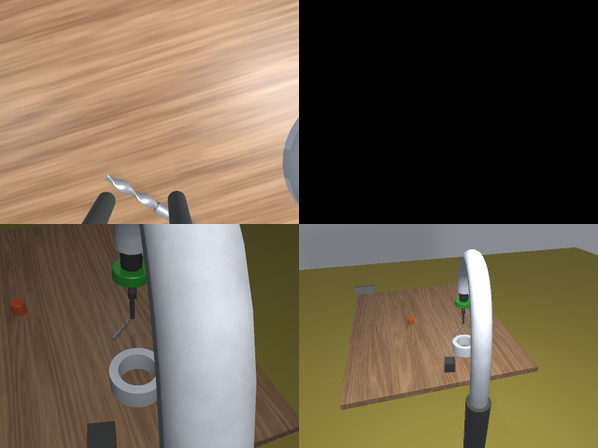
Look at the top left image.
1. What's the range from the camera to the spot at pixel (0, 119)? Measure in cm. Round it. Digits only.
17
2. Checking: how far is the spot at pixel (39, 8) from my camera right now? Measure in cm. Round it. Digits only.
17
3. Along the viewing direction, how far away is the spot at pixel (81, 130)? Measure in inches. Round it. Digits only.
7
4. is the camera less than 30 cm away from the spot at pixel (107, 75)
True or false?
true
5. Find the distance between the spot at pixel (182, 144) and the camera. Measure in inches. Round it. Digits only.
7
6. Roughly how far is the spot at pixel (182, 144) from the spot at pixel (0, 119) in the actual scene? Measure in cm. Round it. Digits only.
14
